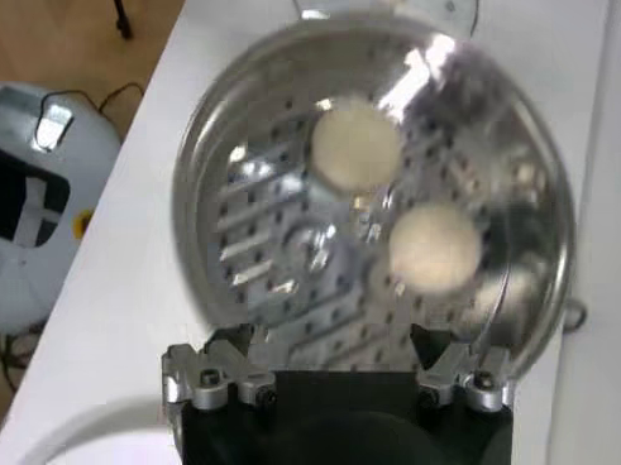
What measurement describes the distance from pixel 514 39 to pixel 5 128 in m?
1.122

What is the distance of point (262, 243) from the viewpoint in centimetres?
34.3

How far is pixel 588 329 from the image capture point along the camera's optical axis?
0.524m

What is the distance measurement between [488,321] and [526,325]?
58 millimetres

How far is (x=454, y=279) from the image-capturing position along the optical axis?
0.326 metres

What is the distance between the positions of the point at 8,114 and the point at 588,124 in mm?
1230

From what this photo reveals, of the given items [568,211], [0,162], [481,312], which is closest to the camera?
[568,211]

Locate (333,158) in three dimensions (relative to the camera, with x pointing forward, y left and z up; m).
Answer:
(0.335, -0.018, 0.060)

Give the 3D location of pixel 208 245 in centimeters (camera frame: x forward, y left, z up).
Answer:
(33.4, 8.2, -1.1)

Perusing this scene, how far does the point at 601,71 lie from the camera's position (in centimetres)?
61.9

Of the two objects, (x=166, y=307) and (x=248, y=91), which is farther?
(x=166, y=307)

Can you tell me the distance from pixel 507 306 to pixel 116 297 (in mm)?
393

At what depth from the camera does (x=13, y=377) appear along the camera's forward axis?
3.488 feet

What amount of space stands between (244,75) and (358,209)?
0.143 metres

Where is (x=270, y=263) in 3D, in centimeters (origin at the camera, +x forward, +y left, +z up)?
(34.1, 3.3, -2.5)

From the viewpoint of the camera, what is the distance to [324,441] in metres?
0.126

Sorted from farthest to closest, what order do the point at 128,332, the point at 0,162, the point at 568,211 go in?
the point at 0,162 → the point at 128,332 → the point at 568,211

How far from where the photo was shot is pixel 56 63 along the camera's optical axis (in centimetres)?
126.5

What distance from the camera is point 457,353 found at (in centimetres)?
17.4

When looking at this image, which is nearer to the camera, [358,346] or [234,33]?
[358,346]

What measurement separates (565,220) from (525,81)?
374 mm

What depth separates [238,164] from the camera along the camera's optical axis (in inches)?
13.85
